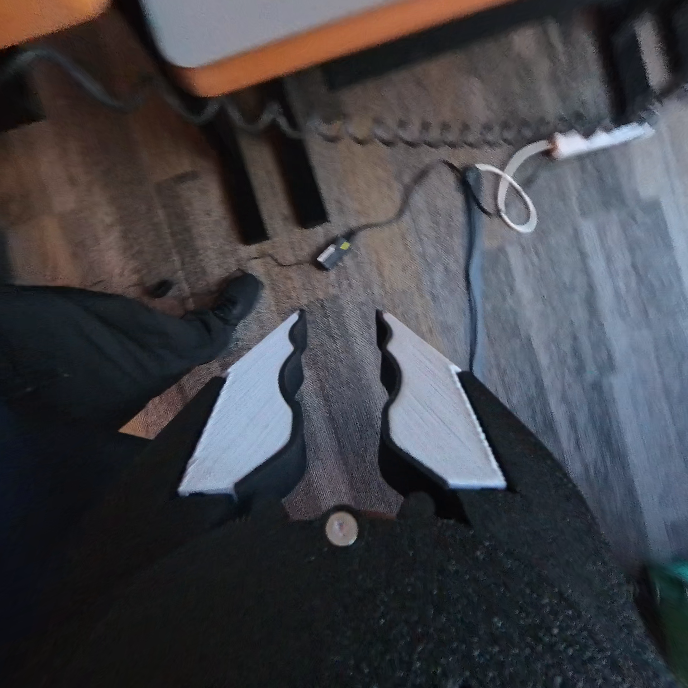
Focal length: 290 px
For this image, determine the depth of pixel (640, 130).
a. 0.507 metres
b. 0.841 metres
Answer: b.
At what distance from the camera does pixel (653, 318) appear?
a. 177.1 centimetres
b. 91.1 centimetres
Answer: b.
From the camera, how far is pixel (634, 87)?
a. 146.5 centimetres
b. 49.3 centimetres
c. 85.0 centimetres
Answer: c.
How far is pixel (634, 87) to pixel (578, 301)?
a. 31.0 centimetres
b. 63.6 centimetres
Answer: b.
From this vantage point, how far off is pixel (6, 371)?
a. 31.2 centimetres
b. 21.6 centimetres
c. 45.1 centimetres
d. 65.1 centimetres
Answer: a.
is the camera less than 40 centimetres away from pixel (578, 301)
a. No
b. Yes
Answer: a.
